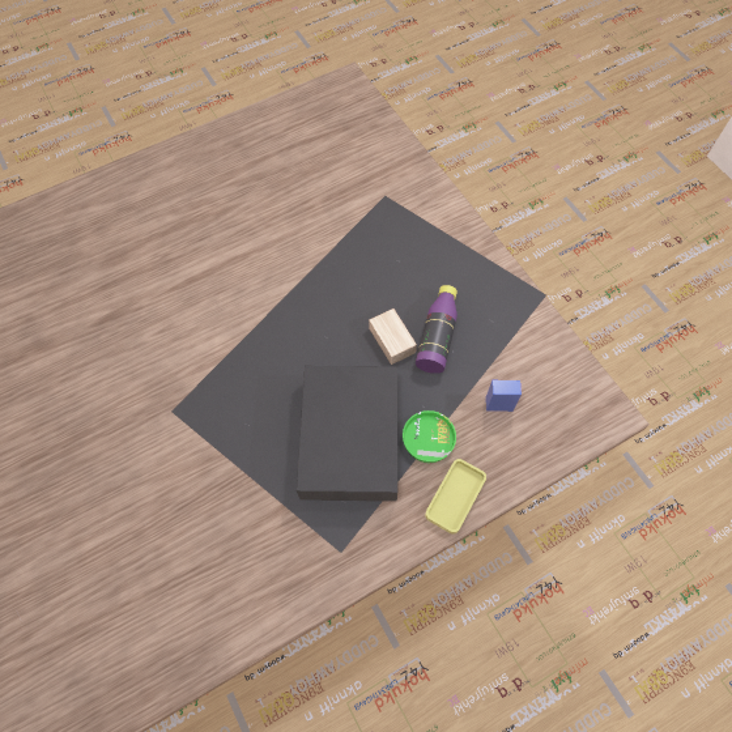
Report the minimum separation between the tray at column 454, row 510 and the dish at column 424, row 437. approx. 13 millimeters
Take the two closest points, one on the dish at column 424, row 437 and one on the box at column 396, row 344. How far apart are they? approx. 101 millimeters
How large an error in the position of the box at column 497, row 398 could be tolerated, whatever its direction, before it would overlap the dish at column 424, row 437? approx. 64 millimeters
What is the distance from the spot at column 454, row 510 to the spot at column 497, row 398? approx. 183 millimeters
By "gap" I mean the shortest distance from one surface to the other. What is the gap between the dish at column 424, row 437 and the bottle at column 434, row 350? approx. 72 millimeters
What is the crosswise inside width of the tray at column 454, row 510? approx. 48 millimeters
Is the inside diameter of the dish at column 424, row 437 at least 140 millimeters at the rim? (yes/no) no
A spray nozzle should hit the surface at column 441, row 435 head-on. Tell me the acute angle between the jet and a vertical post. approx. 0 deg
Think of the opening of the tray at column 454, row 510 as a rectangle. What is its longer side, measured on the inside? approx. 98 millimeters
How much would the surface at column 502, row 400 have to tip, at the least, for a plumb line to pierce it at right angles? approx. 89 deg
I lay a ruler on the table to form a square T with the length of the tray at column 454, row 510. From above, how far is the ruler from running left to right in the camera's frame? approx. 33 deg
